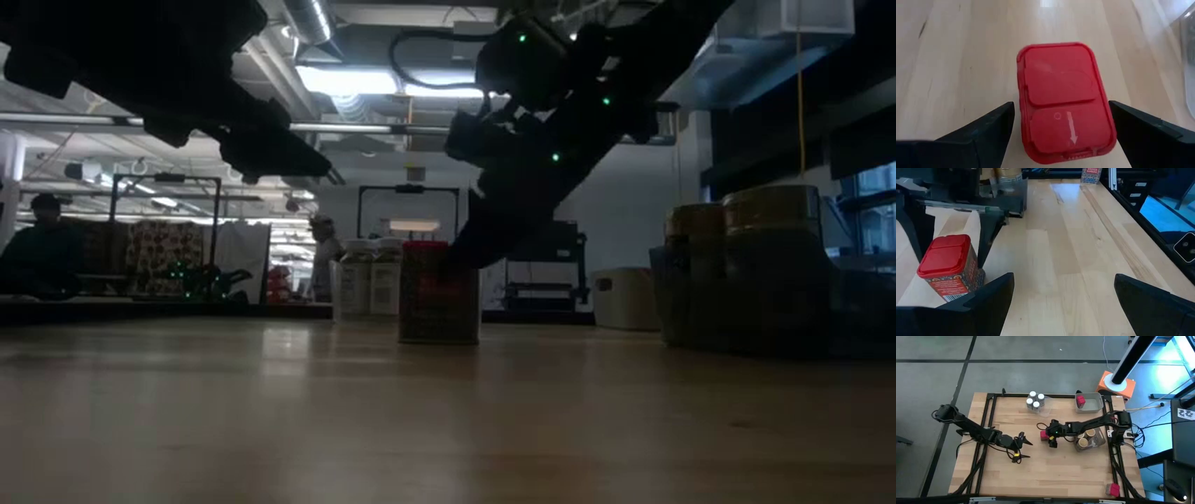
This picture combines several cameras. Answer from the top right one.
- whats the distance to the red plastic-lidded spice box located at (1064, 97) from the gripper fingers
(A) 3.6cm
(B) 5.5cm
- (A) 3.6cm
